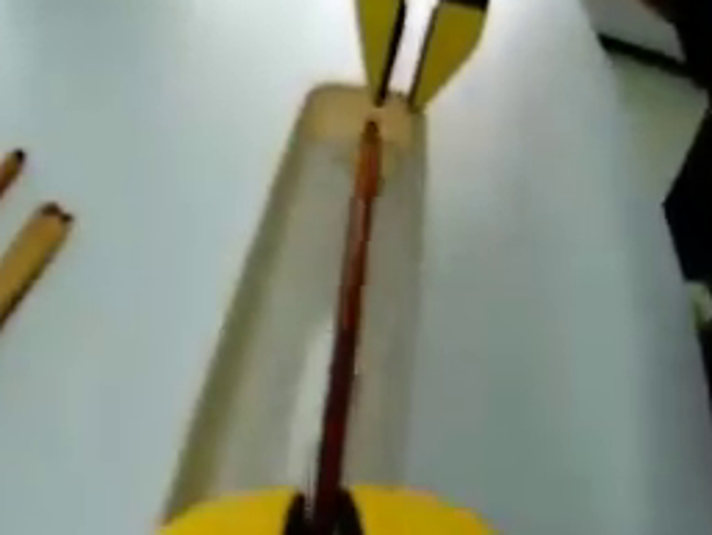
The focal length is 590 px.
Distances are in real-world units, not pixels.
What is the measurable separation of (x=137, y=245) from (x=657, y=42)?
7.777ft

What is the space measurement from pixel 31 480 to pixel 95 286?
7.4cm

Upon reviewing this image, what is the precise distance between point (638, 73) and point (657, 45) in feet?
0.575

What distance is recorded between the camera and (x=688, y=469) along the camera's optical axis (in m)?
0.161

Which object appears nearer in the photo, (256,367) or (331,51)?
(256,367)

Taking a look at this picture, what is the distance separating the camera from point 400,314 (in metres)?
0.194

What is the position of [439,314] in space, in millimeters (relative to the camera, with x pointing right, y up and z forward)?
(28, -16, 196)

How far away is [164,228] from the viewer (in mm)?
210

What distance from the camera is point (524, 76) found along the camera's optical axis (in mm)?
326

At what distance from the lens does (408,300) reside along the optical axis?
0.651ft

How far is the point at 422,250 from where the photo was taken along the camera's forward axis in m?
0.216

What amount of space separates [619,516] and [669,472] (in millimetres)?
26

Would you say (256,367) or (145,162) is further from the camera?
(145,162)

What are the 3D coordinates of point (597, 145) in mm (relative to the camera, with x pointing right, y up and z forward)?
(128, 63, 283)

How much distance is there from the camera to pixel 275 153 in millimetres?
247

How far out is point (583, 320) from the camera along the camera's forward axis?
201 millimetres

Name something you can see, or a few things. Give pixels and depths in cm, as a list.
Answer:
- white table (117,131): 24.8 cm
- long case (256,356): 17.6 cm

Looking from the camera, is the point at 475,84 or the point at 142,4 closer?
the point at 475,84
